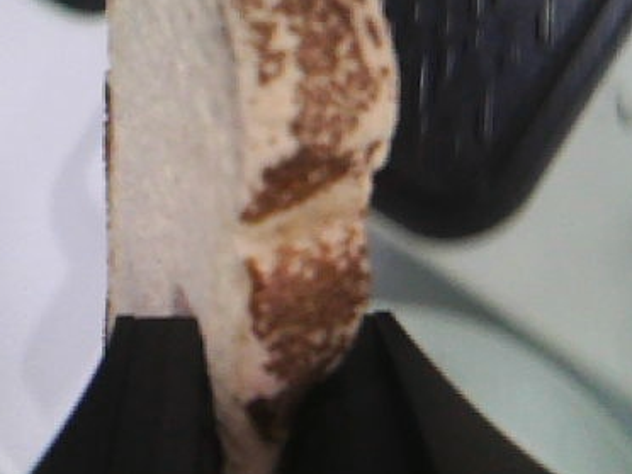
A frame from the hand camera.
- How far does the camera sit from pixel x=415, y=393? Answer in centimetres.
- About 9.2 cm from the camera.
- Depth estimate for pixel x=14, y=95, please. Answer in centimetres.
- That's 43.3 cm.
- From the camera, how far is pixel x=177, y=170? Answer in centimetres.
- 9.8 cm from the camera.
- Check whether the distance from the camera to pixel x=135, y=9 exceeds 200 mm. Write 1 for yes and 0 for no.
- 0
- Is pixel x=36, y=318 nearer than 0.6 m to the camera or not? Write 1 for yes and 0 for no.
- 1
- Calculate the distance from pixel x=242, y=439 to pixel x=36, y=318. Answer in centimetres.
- approx 32.5 cm
